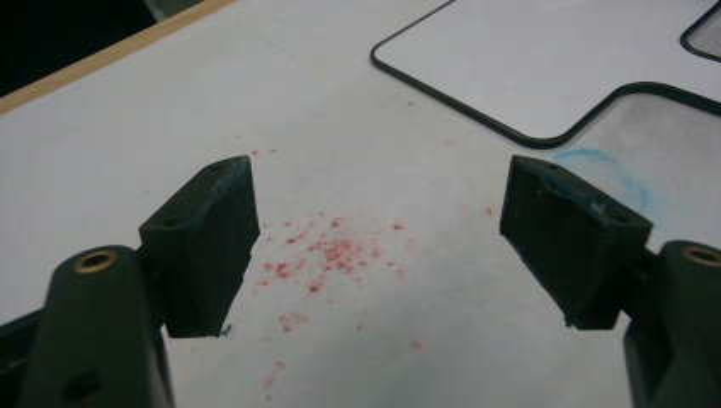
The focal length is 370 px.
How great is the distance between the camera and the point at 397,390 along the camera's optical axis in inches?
5.57

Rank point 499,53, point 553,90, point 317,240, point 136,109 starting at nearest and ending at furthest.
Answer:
point 317,240 → point 553,90 → point 499,53 → point 136,109

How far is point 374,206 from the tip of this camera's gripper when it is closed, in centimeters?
9.0

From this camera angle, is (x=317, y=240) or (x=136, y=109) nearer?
(x=317, y=240)

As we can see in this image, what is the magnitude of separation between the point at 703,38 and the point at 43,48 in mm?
1756

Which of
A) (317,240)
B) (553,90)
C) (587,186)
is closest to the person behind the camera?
(587,186)

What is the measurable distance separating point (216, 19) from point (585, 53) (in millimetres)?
338

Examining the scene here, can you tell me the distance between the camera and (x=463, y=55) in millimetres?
259

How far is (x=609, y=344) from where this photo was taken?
13.8cm

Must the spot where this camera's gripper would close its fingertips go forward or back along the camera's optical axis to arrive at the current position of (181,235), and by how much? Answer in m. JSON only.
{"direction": "back", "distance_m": 0.036}

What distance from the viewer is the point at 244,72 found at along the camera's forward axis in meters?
0.303

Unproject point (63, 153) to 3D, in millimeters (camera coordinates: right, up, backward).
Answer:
(-224, 38, -276)

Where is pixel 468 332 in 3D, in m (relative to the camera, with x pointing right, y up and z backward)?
(0.044, -0.052, -0.150)

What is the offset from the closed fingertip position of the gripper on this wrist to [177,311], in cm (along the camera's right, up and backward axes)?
(-4.4, -2.7, 3.0)

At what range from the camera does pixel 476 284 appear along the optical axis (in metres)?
0.162

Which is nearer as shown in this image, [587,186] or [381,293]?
[587,186]

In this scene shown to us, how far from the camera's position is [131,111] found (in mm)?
296

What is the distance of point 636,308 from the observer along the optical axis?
0.073m

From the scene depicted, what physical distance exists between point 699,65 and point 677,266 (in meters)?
0.221

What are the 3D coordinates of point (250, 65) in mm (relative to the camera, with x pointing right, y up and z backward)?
(-92, 116, -307)

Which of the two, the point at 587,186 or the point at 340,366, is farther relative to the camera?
the point at 340,366

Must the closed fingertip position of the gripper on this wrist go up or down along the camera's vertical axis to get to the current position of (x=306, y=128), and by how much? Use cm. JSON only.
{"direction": "up", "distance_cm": 4.6}

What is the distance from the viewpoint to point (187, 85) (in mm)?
305

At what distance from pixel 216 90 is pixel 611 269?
29.3 cm

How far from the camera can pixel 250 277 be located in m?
0.183

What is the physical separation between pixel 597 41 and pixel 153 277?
289 millimetres

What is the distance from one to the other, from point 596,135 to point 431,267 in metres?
0.121
